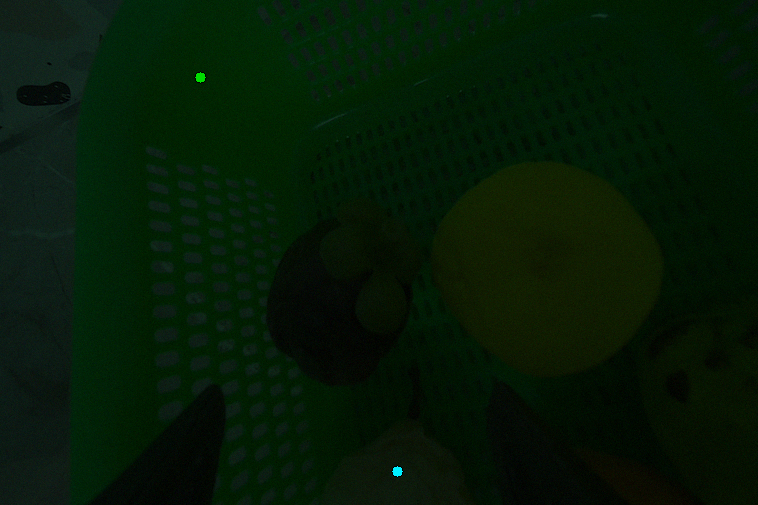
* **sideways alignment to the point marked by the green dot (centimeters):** 6.5 to the left
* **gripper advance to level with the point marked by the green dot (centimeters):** 8.9
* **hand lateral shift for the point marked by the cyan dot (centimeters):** 1.5 to the right
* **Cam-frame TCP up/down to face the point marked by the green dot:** up
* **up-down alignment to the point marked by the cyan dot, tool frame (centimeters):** 3.9 down
